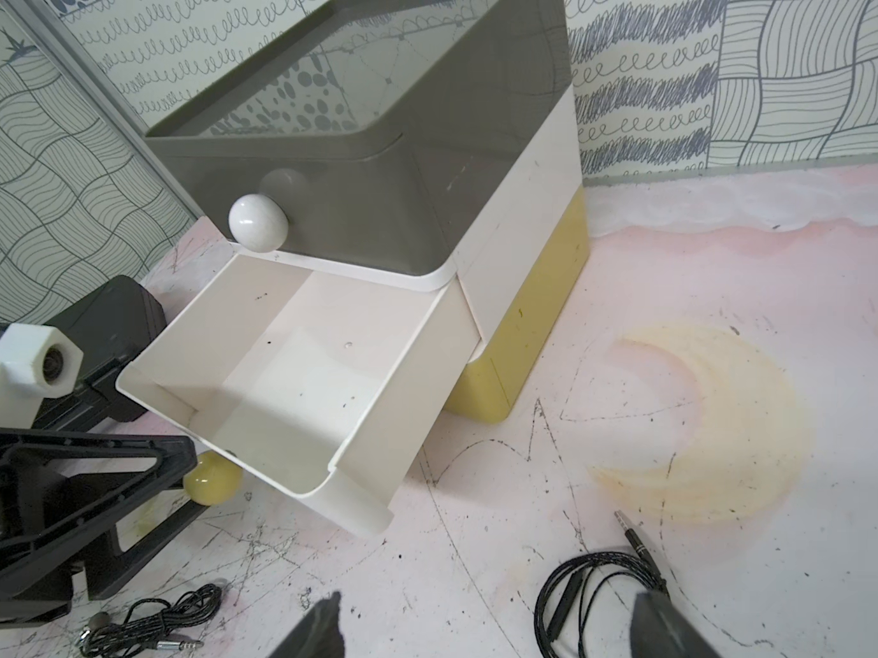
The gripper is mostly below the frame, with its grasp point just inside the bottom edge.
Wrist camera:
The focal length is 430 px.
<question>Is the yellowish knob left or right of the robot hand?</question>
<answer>Left</answer>
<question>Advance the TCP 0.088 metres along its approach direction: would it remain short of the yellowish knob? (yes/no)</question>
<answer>Yes</answer>
